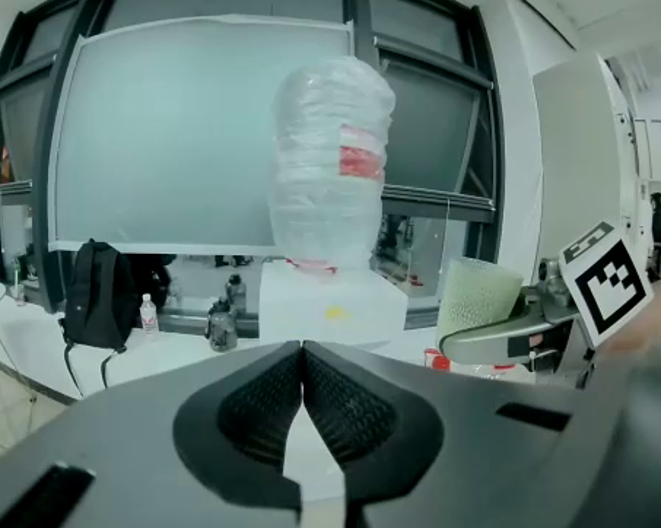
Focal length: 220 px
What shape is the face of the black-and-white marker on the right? The marker's face is roughly square.
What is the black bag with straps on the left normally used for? It is normally used for carrying belongings on a person's back.
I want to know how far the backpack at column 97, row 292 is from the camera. 64.3 centimetres.
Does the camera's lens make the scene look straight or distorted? The scene looks distorted, with a wide-angle view that bends straight lines near the edges.
